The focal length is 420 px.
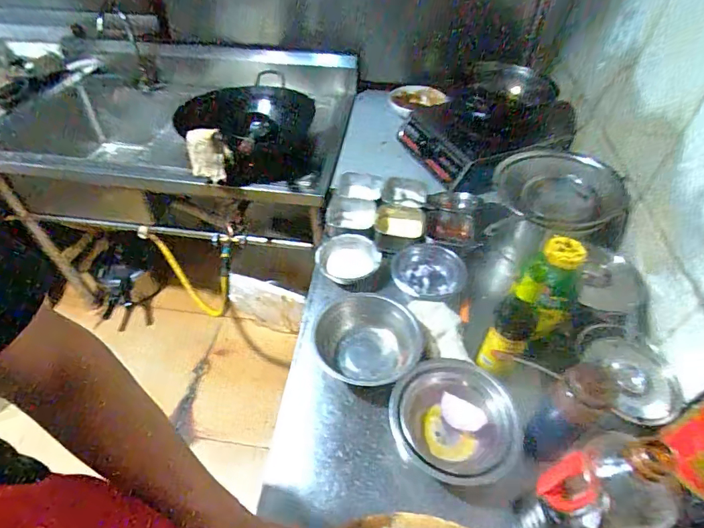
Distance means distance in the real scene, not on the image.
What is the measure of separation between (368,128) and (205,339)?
1227 millimetres

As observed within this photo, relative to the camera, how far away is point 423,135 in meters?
1.229

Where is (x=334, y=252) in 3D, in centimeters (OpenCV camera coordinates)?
(-3.9, -2.6, 94.7)

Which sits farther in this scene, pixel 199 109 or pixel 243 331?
pixel 243 331

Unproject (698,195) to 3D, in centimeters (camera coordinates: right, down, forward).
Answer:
(53.0, -10.5, 64.7)

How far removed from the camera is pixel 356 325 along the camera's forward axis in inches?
31.48

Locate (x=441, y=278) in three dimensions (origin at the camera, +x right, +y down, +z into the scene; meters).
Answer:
(0.190, 0.030, 0.894)

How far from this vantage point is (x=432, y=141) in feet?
3.933

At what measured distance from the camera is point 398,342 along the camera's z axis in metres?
0.776

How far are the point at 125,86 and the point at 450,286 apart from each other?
174.1 centimetres

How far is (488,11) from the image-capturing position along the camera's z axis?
3.173 ft

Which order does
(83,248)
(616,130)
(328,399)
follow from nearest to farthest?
(328,399) < (616,130) < (83,248)

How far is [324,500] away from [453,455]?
0.202 meters

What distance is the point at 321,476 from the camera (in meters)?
0.622

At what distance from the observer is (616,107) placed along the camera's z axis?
3.016ft

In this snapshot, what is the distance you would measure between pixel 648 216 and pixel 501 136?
0.487 m

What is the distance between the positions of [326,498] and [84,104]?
6.812 ft

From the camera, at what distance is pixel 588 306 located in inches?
27.90

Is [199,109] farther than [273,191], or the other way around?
[199,109]

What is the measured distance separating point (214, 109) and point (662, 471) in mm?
1568

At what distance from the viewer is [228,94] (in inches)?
57.66

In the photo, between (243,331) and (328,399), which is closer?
(328,399)

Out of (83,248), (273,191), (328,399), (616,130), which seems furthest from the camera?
(83,248)
